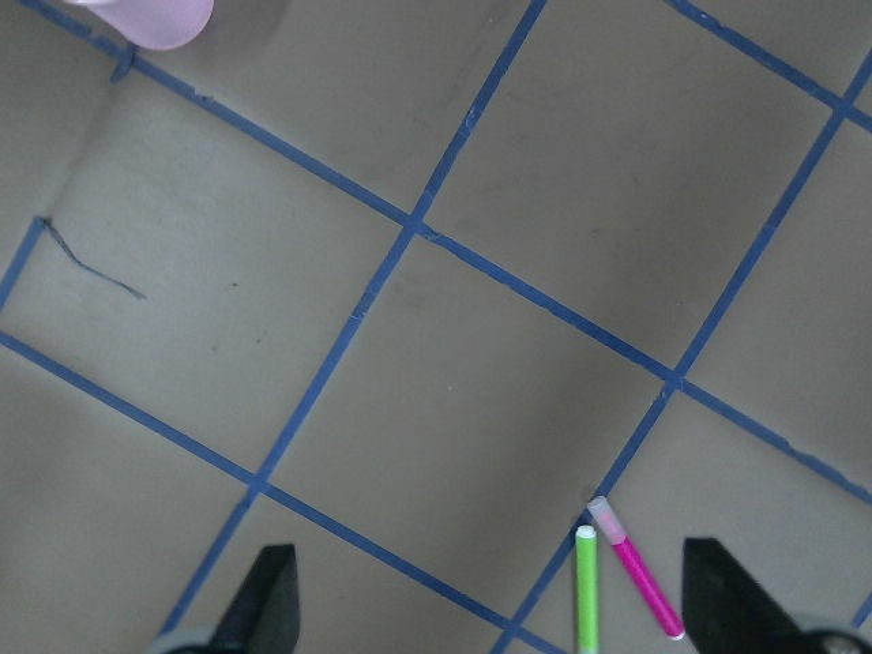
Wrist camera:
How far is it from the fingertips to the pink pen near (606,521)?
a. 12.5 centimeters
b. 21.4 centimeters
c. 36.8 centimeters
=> c. 36.8 centimeters
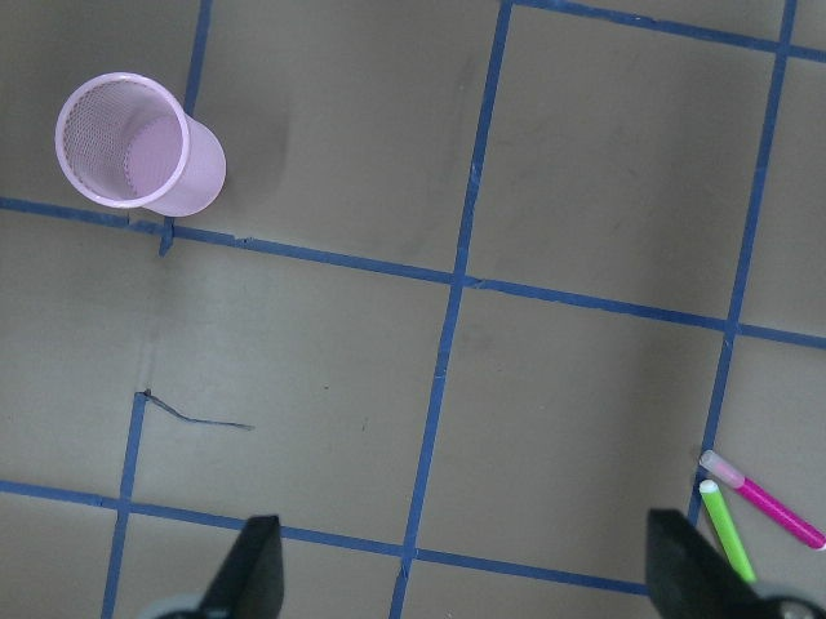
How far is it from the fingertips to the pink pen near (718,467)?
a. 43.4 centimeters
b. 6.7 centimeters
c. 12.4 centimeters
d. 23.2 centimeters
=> a. 43.4 centimeters
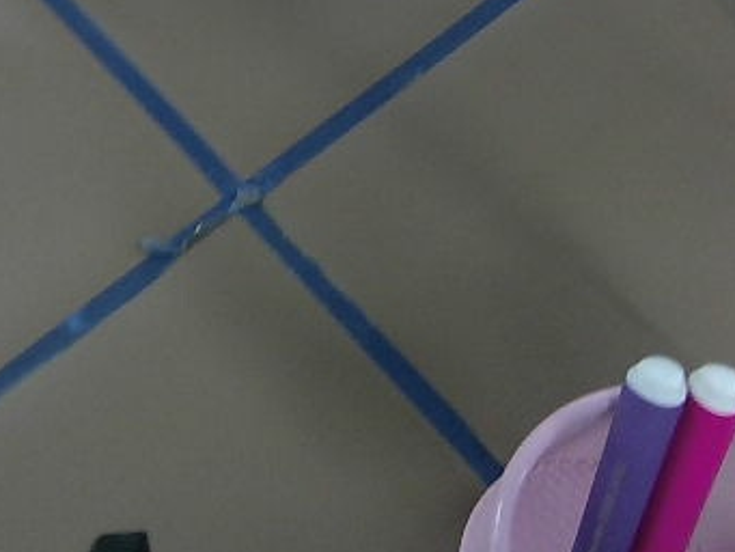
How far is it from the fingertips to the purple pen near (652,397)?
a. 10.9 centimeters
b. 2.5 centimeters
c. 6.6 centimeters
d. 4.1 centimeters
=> a. 10.9 centimeters
